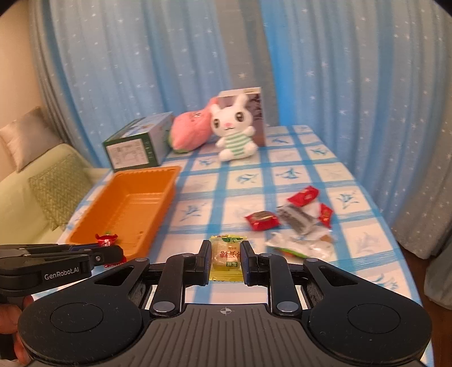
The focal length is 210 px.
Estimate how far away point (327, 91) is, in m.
0.66
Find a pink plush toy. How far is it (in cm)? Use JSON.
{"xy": [190, 129], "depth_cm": 67.4}
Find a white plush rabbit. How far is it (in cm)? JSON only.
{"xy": [231, 122], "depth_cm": 57.2}
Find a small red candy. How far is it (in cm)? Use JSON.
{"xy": [310, 192], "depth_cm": 42.2}
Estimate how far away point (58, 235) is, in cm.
100.2
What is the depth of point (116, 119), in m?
1.11
